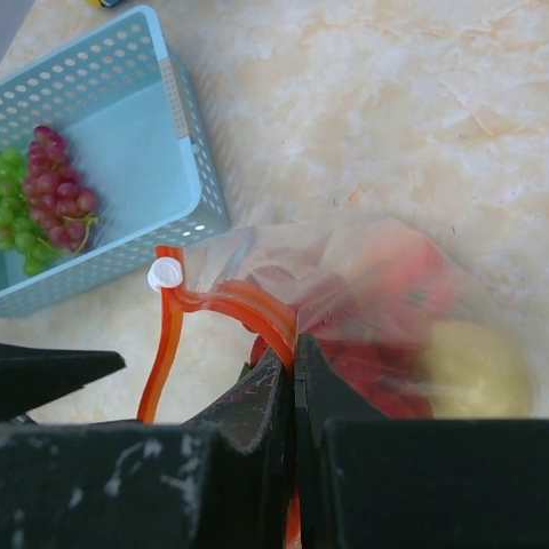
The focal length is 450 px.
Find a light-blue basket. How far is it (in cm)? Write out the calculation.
Position in the image: (113, 90)
Endpoints: (11, 76), (101, 282)
Apparent size = √((101 - 11)² + (282 - 76)²) = 225 px
Physical size ≈ 21.4 cm
Depth = focal length × physical size / apparent size = 450 × 21.4 / 225 = 42.8 cm
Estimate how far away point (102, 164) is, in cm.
47.9
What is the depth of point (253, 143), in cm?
43.8
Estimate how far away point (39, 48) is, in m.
0.54
